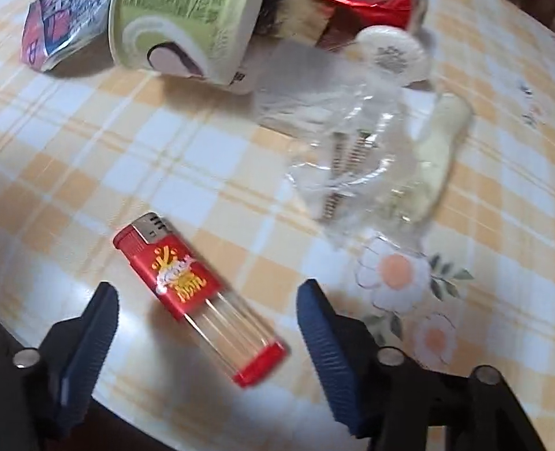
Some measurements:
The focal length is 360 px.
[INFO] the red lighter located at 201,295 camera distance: 14 cm.
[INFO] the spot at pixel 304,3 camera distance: 20 cm.
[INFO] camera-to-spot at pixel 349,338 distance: 9 cm.
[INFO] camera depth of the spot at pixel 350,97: 20 cm.
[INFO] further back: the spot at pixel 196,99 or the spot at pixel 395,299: The spot at pixel 196,99.
